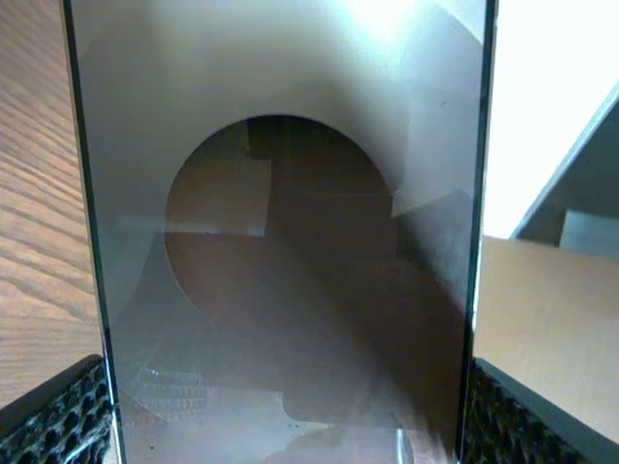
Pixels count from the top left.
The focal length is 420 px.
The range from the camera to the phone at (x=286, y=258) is 8.8 cm.
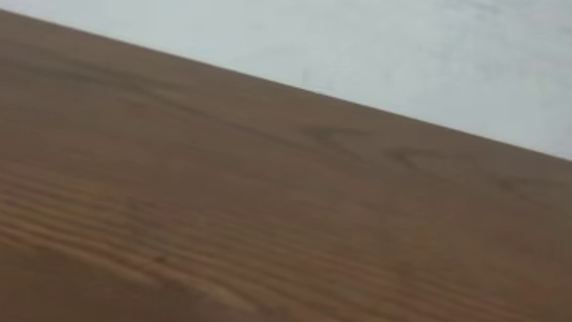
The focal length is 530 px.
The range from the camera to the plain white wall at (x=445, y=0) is 55.3 cm.
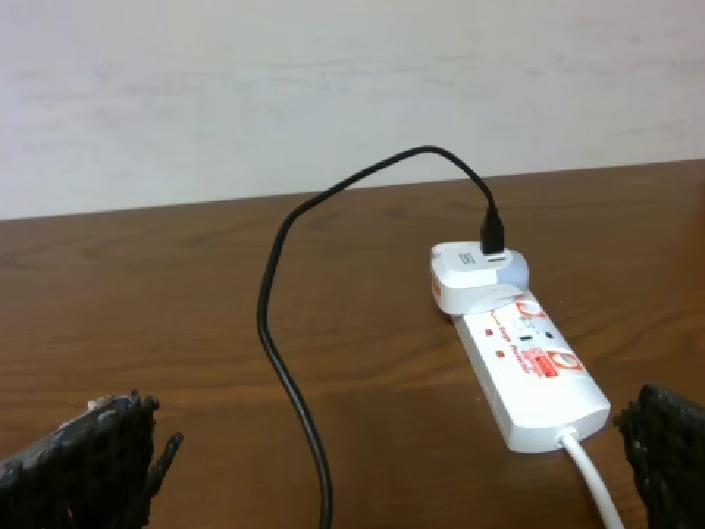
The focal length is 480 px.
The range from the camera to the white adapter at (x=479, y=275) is 33.3 cm.
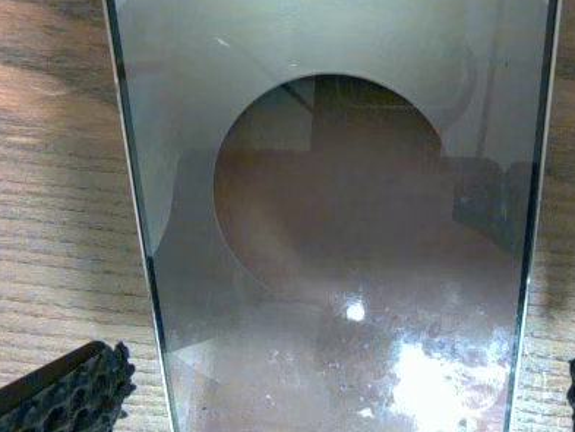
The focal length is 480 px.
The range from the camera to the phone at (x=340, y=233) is 9.4 cm.
